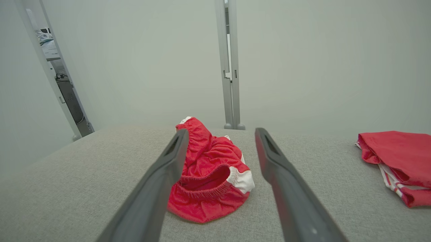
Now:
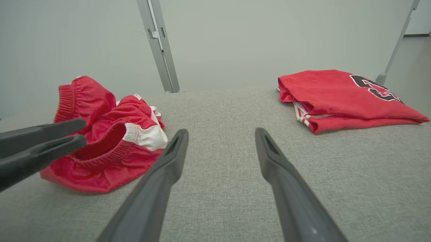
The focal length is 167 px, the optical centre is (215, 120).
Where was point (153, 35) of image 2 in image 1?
[226, 75]
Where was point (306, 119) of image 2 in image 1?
[398, 188]
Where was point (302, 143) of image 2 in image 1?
[395, 215]
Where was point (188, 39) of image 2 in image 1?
[256, 81]
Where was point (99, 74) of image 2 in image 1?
[173, 102]
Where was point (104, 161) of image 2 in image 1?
[206, 195]
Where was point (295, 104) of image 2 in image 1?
[382, 167]
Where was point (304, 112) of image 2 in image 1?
[395, 179]
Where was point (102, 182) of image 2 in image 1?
[197, 212]
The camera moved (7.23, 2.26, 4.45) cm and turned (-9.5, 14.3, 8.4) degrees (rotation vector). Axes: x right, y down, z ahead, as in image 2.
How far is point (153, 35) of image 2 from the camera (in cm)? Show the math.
Same point in image 1: (226, 75)
Lens distortion: small
Corrected for the turn = (226, 75) rotated by (9.5, -14.3, -8.4) degrees = (174, 44)
Parallax in x = 174 − 153 = 21 px
Pixels from centre = 174 − 215 = -41 px
Depth = (focal length × move right − pixels from centre × move ahead) ÷ parallax = (167 × 7.23 − (-41) × 4.45) ÷ 21 = (1207.41 − (-182.45)) ÷ 21 = 1389.86 ÷ 21 = 66.2 cm
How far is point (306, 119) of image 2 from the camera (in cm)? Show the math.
Same point in image 1: (398, 188)
Lens distortion: too large to triangulate
Depth ≈ 26.6 cm
